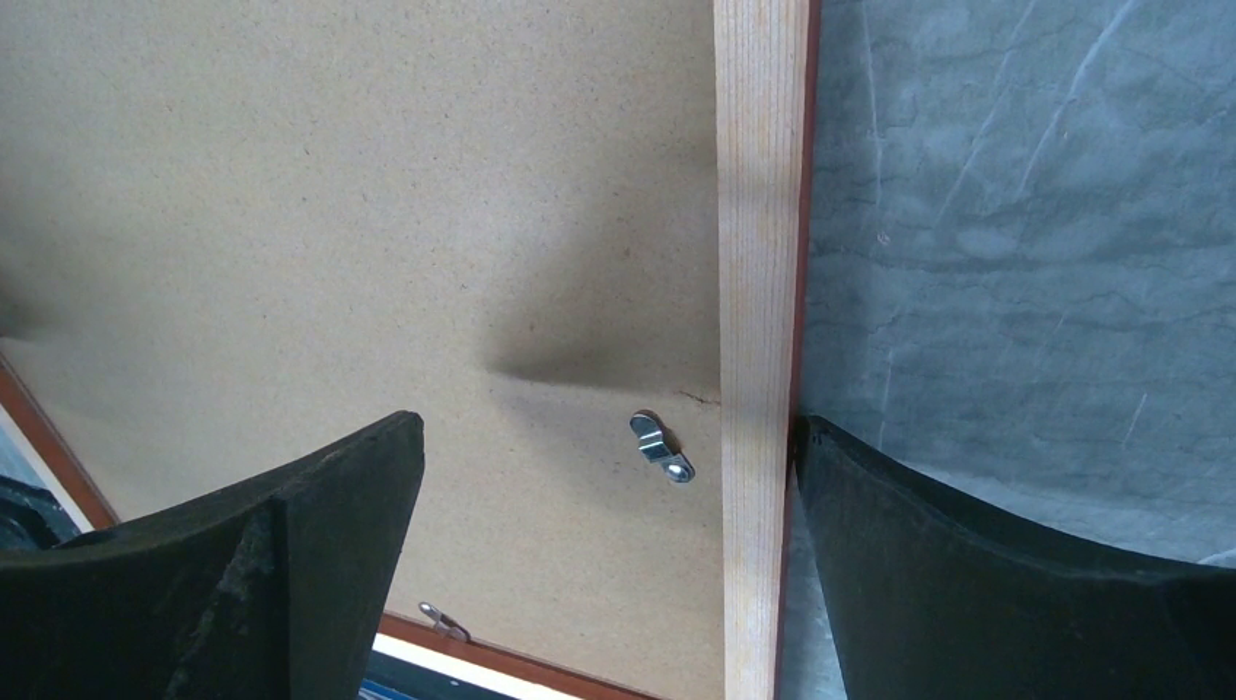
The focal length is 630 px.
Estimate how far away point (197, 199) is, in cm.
18.0
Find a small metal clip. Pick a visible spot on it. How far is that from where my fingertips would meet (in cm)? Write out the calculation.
Where the fingertips would meet: at (604, 426), depth ≈ 14.9 cm
Small metal clip: at (658, 448), depth ≈ 16.2 cm
Forward = object depth - fingertip depth = 16.2 - 14.9 = 1.3 cm
Right of the fingertips ≈ 1.3 cm
Down from the fingertips ≈ 0.7 cm
Straight-line distance = √(forward² + right² + down²) = √(1.3² + 1.3² + 0.7²) = 2.0 cm
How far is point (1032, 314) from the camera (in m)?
0.12
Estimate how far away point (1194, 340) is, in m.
0.11
